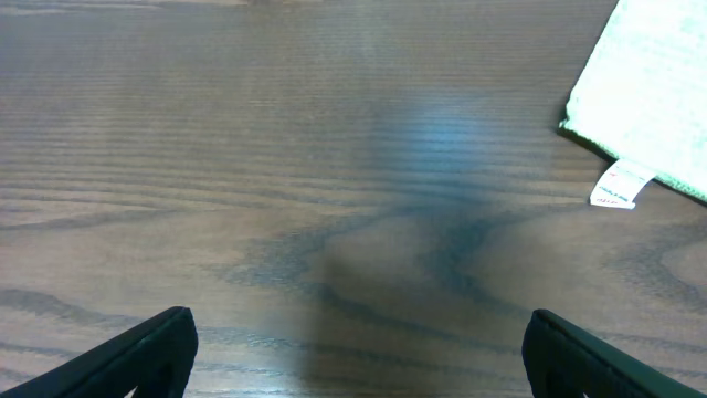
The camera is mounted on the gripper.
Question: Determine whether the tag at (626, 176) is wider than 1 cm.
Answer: yes

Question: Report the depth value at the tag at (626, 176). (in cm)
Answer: 21 cm

